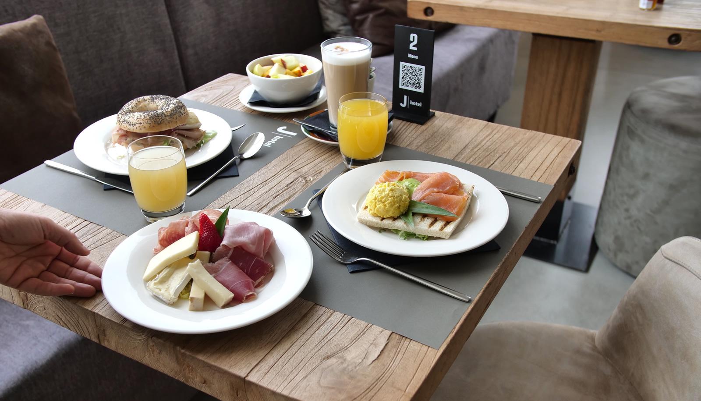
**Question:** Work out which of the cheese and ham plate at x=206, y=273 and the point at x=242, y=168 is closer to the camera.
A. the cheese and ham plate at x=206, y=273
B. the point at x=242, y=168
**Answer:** A.

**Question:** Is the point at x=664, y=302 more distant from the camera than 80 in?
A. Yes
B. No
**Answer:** B.

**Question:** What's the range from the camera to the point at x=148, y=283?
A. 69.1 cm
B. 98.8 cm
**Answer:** B.

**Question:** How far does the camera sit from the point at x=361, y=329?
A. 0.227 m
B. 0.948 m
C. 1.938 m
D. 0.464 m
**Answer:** B.

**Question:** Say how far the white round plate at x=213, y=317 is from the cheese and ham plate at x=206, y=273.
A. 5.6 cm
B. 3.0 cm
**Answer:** A.

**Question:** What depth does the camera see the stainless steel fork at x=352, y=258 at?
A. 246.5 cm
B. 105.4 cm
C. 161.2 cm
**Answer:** B.

